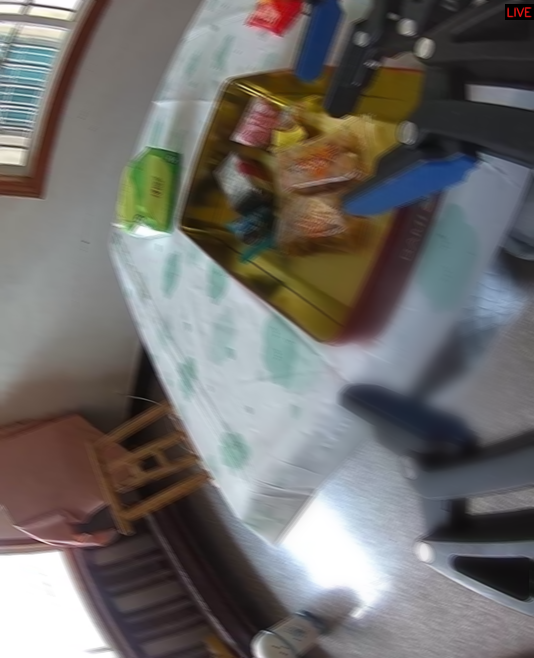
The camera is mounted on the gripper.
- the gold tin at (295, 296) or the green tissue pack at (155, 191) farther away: the green tissue pack
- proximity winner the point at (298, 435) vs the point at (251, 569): the point at (298, 435)
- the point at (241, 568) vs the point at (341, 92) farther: the point at (241, 568)
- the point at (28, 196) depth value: 96cm
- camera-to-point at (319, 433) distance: 26cm
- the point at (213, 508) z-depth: 162cm
